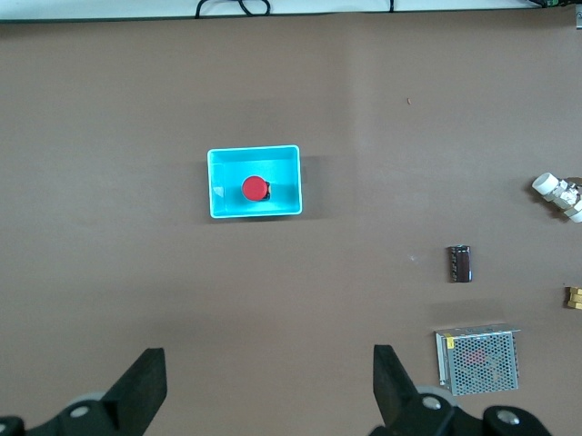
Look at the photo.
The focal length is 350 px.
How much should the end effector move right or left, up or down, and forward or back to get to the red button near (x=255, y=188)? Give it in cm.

In the end effector's own frame, reaching the red button near (x=255, y=188) takes a move of 4.8 cm left, 8.0 cm up and 38.5 cm forward.

